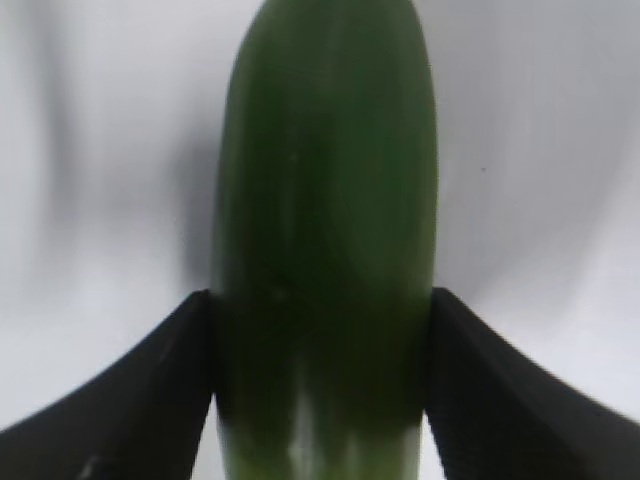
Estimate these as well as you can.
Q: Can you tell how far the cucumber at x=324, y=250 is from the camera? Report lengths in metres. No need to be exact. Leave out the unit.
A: 0.09
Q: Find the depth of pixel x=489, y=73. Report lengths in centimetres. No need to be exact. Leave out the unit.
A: 11
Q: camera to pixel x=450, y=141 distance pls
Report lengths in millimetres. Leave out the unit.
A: 116
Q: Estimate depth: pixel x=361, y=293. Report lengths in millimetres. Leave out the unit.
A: 91
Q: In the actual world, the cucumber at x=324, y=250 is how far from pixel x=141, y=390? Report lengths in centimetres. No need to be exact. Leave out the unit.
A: 4
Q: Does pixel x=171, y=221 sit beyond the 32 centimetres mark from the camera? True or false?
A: False.
